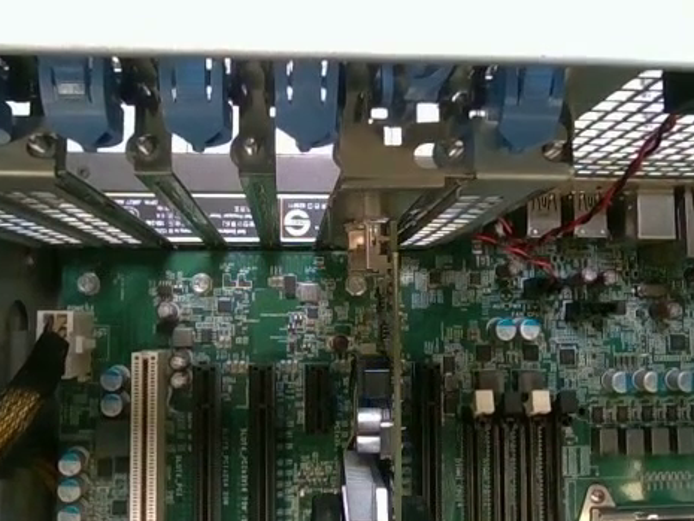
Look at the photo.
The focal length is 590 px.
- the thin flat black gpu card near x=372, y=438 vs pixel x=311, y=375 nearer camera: the thin flat black gpu card near x=372, y=438
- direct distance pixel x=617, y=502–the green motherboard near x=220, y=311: 170 mm
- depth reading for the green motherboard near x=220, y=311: 219 mm
